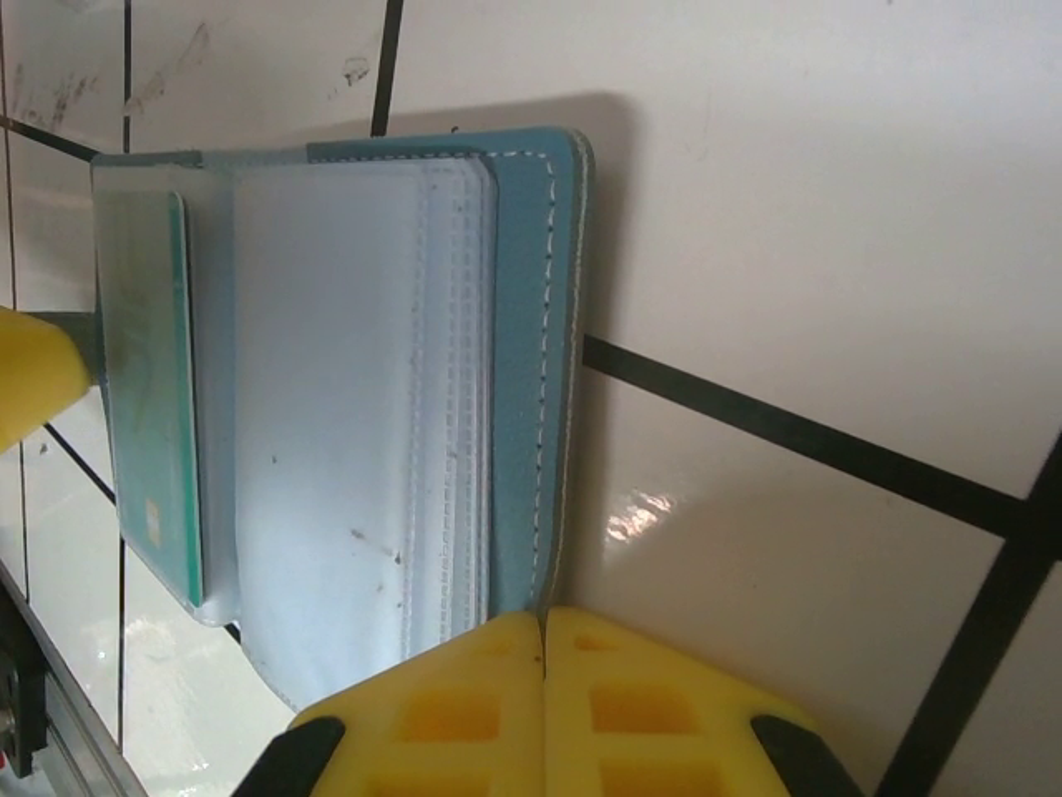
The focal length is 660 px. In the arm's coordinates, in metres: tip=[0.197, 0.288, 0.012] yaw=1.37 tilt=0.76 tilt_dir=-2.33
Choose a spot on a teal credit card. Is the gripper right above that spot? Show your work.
Teal credit card: pixel (141, 239)
Going straight down, the gripper lands at: (556, 640)
Gap right in the image ≈ -0.086 m
Gap up in the image ≈ 0.065 m
Image right, in the arm's axes = (cos(yaw), sin(yaw)) = (cos(1.37), sin(1.37)) = (0.199, 0.980)
Image up, in the arm's axes = (-sin(yaw), cos(yaw)) = (-0.980, 0.199)
Move = gap right × image right + gap up × image up = -0.086 × (0.199, 0.980) + 0.065 × (-0.980, 0.199) = (-0.081, -0.071) m
Target = tip + move = (0.197, 0.288) + (-0.081, -0.071) = (0.116, 0.217) m
Length of the move = √((-0.081)² + (-0.071)²) = 0.108 m
Lined up (within 0.02 m)? 0.108 ≥ 0.02, so no
